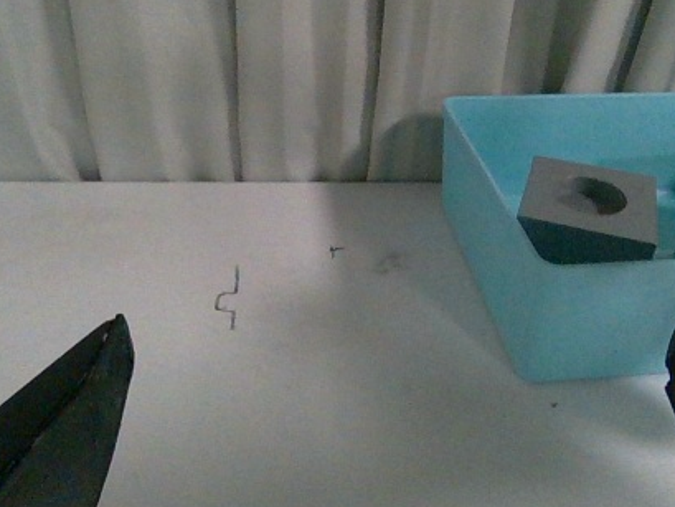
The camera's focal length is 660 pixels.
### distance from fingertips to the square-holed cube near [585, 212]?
Around 0.408 m to the square-holed cube near [585, 212].

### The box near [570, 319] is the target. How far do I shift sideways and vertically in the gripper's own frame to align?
It's 0.138 m right and 0.196 m down in the gripper's frame.

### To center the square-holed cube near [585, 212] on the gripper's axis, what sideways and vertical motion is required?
Go 0.177 m right and 0.181 m down.

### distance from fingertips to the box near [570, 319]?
Around 0.328 m to the box near [570, 319].

